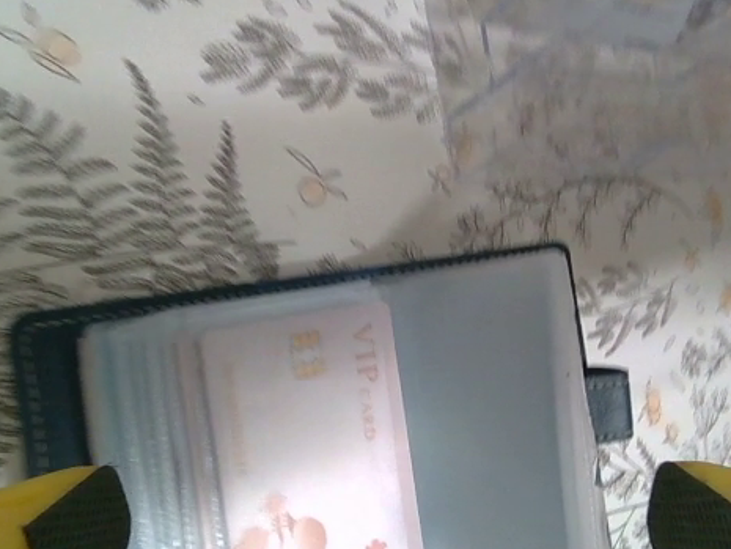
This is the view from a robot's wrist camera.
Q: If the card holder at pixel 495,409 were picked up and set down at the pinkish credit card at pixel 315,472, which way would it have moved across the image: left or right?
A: Left
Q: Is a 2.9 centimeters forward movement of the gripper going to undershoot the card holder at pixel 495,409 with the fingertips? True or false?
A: True
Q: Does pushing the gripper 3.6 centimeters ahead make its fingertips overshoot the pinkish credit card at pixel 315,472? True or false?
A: False
